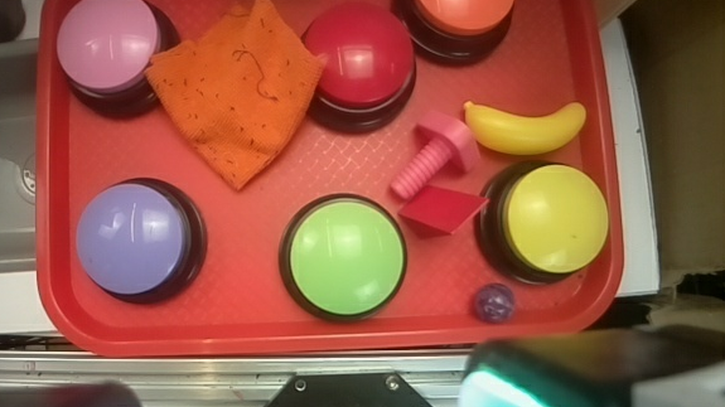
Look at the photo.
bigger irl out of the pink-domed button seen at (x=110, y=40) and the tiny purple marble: the pink-domed button
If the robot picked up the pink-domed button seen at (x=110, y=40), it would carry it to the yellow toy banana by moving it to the right in the frame.
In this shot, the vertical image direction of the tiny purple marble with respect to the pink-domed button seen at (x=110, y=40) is down.
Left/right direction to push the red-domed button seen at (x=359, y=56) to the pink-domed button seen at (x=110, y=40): left.
